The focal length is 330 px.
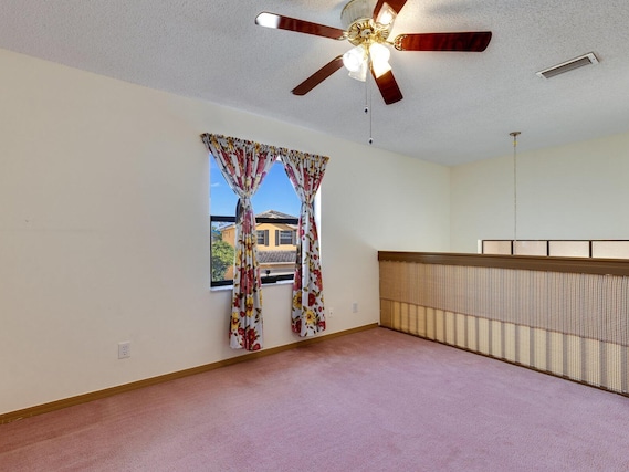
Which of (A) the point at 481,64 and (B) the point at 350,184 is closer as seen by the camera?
(A) the point at 481,64

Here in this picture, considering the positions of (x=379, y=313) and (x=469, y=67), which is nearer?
(x=469, y=67)

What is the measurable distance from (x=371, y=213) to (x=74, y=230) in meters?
3.22

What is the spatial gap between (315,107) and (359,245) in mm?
1887

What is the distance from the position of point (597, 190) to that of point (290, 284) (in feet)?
13.1

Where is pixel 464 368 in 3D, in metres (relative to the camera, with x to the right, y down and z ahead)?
(1.42, 1.25, 3.05)

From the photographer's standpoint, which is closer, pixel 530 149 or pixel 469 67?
pixel 469 67

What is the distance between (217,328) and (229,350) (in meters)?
0.26

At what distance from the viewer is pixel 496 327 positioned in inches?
130

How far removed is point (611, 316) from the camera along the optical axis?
2573 millimetres

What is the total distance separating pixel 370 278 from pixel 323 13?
10.7ft

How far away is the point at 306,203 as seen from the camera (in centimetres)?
369

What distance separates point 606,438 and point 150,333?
10.8ft

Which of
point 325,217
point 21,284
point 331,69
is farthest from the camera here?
point 325,217

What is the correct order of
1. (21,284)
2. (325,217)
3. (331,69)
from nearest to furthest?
1. (331,69)
2. (21,284)
3. (325,217)

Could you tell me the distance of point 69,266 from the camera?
2482 mm

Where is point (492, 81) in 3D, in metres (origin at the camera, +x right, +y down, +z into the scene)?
(1.41, -1.22, 2.55)

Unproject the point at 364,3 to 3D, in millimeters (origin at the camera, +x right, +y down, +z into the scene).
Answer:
(251, -1158, 1634)

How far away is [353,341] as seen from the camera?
3897 mm

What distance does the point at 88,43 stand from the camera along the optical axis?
2174 millimetres

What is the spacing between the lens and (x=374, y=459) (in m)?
1.82

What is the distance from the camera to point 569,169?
13.8 feet

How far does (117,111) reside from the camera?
8.77ft
